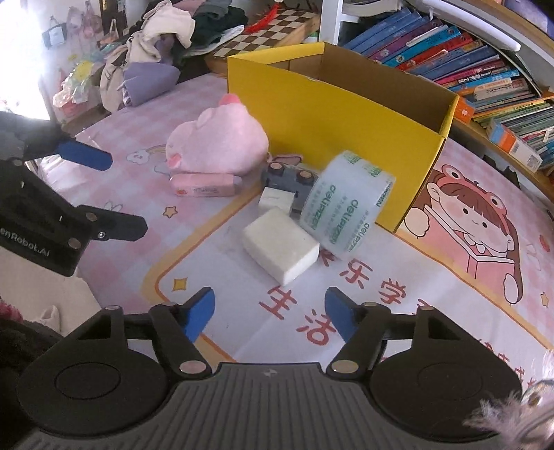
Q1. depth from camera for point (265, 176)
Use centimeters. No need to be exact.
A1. Approximately 25 centimeters.

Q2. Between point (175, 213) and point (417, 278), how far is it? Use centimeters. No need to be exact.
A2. Roughly 25 centimeters in a straight line.

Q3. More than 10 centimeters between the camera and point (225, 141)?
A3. yes

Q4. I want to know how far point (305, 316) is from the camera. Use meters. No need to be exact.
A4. Approximately 0.19 meters.

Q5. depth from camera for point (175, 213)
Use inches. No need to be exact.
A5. I'd say 10 inches.

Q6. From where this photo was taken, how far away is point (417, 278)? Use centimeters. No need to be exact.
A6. It's 21 centimeters away.

